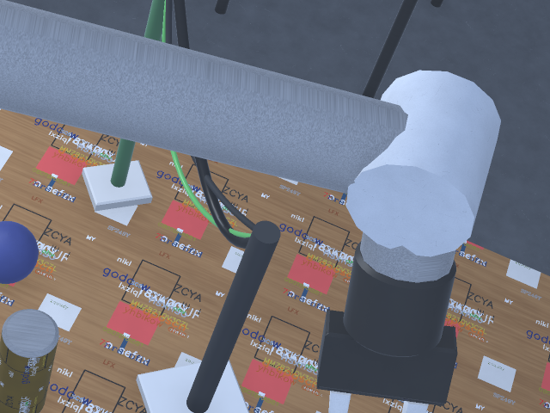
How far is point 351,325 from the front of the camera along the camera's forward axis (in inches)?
34.10

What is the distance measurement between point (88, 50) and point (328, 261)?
81.9cm

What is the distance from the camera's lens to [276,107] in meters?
0.765

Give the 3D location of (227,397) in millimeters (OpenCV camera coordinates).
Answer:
(-50, 200, 1364)

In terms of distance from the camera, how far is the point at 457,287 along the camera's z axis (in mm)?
1547

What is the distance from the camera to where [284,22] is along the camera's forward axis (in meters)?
2.908

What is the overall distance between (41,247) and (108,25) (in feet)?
4.608

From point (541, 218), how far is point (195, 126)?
2076 millimetres

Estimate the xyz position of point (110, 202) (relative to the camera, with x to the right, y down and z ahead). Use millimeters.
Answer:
(-187, -4, 1481)

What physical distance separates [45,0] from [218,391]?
1.599m

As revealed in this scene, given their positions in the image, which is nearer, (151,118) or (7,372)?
(151,118)

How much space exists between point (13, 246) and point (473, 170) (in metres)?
0.695

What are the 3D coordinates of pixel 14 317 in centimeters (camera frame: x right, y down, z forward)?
(-24.5, 10.4, 122.2)

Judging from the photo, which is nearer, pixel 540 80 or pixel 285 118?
pixel 285 118

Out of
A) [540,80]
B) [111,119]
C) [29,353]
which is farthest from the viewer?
[540,80]

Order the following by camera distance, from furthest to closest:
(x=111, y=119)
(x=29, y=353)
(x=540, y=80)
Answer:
(x=540, y=80) > (x=29, y=353) > (x=111, y=119)

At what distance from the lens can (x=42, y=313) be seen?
1232 millimetres

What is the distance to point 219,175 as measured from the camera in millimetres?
1561

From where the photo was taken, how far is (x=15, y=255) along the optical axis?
4.443 ft

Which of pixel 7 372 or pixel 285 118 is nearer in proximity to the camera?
pixel 285 118

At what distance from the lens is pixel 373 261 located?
2.743 feet

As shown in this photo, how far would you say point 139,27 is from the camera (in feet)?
9.152

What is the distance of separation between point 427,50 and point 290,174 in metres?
2.233
